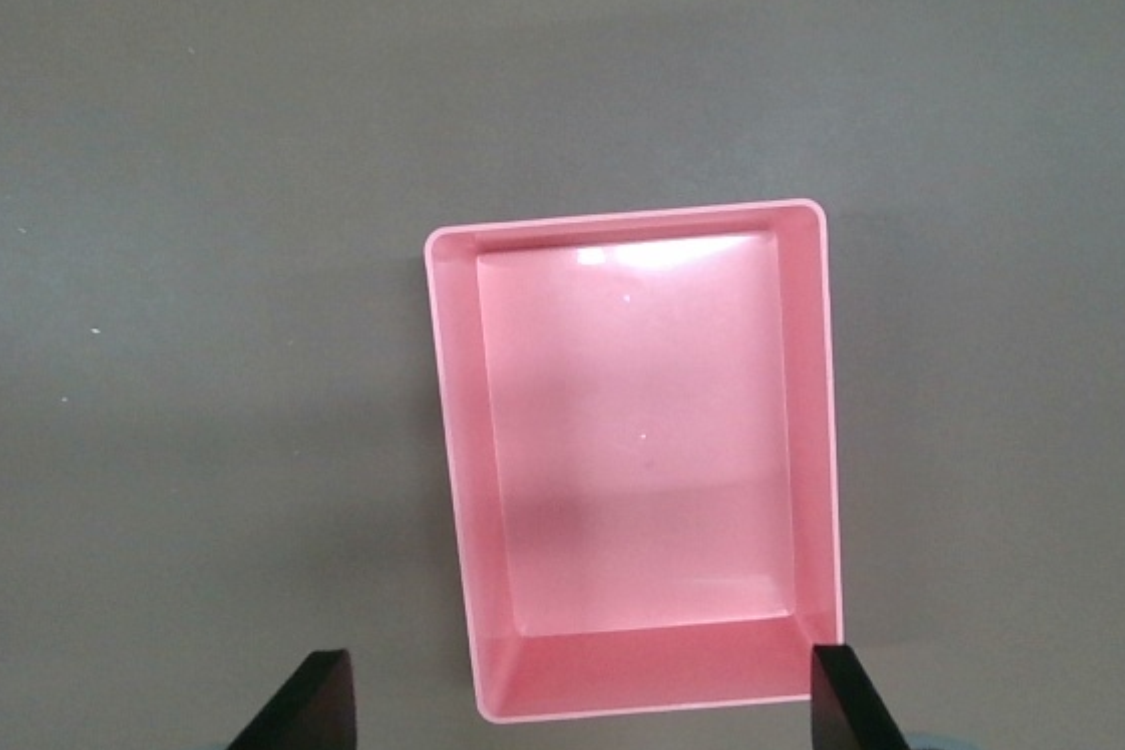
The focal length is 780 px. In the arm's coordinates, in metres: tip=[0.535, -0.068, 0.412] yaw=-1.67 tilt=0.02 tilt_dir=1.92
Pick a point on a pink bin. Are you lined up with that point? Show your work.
Pink bin: at (636, 384)
Going straight down, the gripper lands at: (624, 389)
Error right in the image ≈ 0.010 m
Error up in the image ≈ 0.003 m
Image right, in the arm's axes = (cos(yaw), sin(yaw)) = (cos(-1.67), sin(-1.67)) = (-0.099, -0.995)
Image up, in the arm's axes = (-sin(yaw), cos(yaw)) = (0.995, -0.099)
Move = error right * image right + error up * image up = 0.010 * (-0.099, -0.995) + 0.003 * (0.995, -0.099) = (0.002, -0.010) m
New position = tip + move = (0.535, -0.068) + (0.002, -0.010) = (0.537, -0.078) m
Length of the move = sqrt(0.002^2 + (-0.010)^2) = 0.010 m
Lined up (within 0.02 m)? 0.010 < 0.02, so yes
